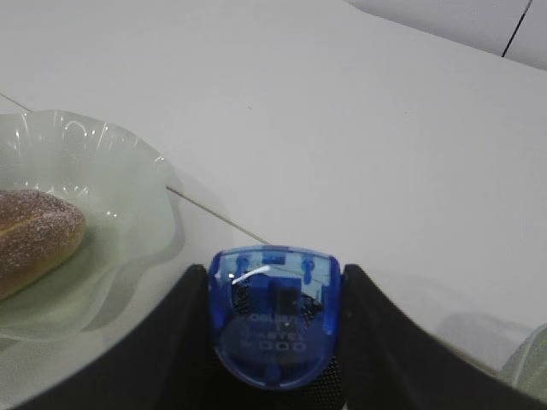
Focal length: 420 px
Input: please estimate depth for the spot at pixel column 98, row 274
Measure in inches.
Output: Looks like 11.9 inches.
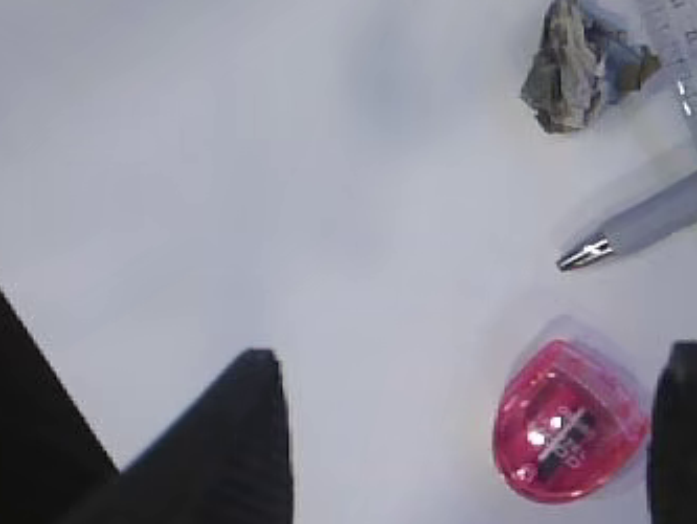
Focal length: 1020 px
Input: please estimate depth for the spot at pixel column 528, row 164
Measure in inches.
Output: Looks like 11.6 inches.
